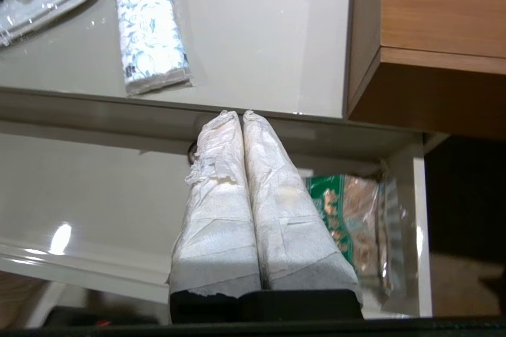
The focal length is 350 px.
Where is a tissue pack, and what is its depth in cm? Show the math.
Position in the image: (152, 38)
Opposite edges: (119, 46), (180, 33)
Size in the image = sqrt((180 - 119)^2 + (46 - 33)^2) = 62 px
Real size: about 9.8 cm
Depth = focal length * real size / size in the image = 350 * 9.8 / 62 = 55.3 cm
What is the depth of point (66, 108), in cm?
63.5
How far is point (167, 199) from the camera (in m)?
0.691
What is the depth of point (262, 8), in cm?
57.9
